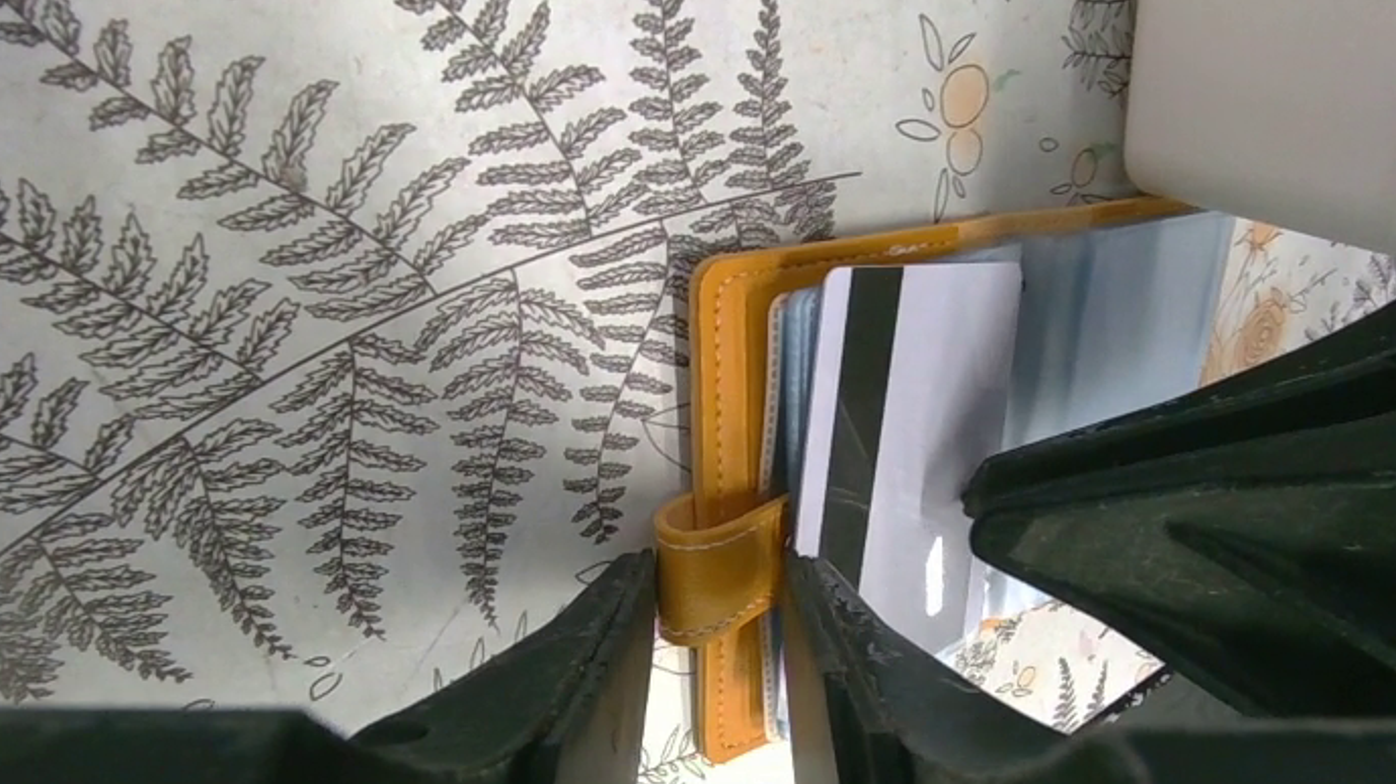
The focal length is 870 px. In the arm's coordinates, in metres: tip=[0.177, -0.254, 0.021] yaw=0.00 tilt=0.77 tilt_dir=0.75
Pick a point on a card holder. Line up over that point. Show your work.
Card holder: pixel (722, 519)
Where the gripper would land: (722, 576)
Gap right in the picture ≈ 0.003 m
Gap up in the picture ≈ 0.009 m
Picture right, in the arm's axes = (cos(yaw), sin(yaw)) = (cos(0.00), sin(0.00)) = (1.000, 0.000)
Picture up, in the arm's axes = (-sin(yaw), cos(yaw)) = (0.000, 1.000)
Move = gap right × picture right + gap up × picture up = 0.003 × (1.000, 0.000) + 0.009 × (0.000, 1.000) = (0.003, 0.009) m
New position = tip + move = (0.177, -0.254) + (0.003, 0.009) = (0.180, -0.245) m
Length of the move = √(0.003² + 0.009²) = 0.009 m
Lined up already (within 0.02 m)? 0.009 < 0.02, so yes
